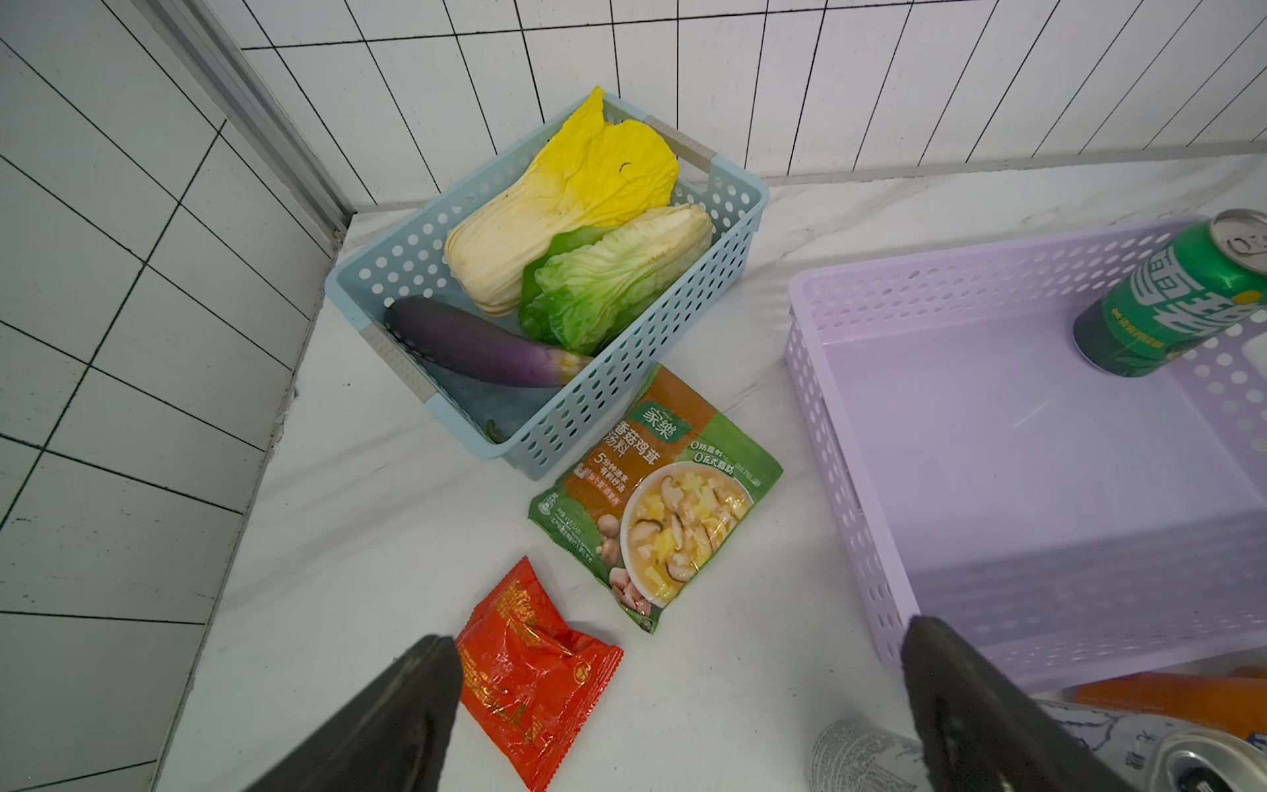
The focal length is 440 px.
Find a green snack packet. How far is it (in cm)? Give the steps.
Position in the image: (649, 504)
Edge pixels: (589, 570), (728, 420)
Size in the image = √((728 − 589)² + (570 − 420)²) = 205 px
Real size ≈ 14.4 cm
Depth = focal length × real size ÷ size in the image = 440 × 14.4 ÷ 205 = 30.9 cm
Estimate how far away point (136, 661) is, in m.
0.289
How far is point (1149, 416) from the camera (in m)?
0.350
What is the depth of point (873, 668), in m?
0.284
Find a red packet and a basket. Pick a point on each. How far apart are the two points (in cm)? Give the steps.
Red packet: at (538, 672), depth ≈ 27.1 cm
Basket: at (1049, 496), depth ≈ 32.6 cm
Offset in the image plane ≈ 37.1 cm
Depth offset = 32.6 − 27.1 = 5.5 cm
Total distance = √(offset in the image plane² + depth offset²) = √(37.1² + 5.5²) = 37.5 cm
